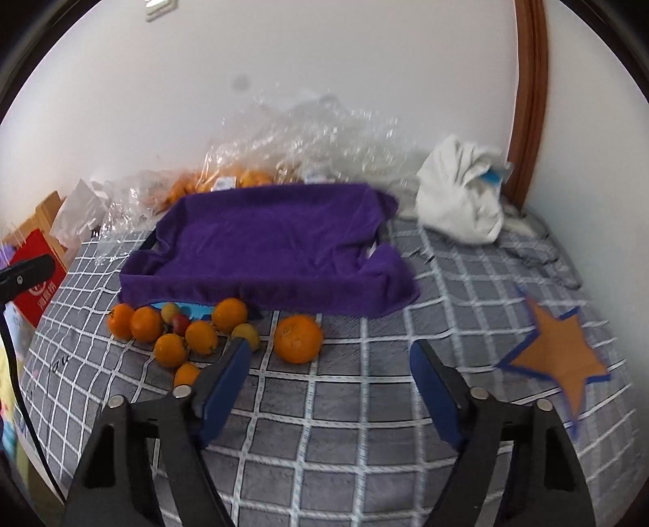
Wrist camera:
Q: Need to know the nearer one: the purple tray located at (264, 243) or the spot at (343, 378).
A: the spot at (343, 378)
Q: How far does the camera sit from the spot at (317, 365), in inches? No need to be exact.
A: 8 in
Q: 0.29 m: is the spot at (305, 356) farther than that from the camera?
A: no
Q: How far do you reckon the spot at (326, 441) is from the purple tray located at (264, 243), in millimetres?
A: 246 mm
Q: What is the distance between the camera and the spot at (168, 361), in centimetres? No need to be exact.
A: 19 cm
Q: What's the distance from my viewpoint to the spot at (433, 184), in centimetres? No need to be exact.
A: 31 cm
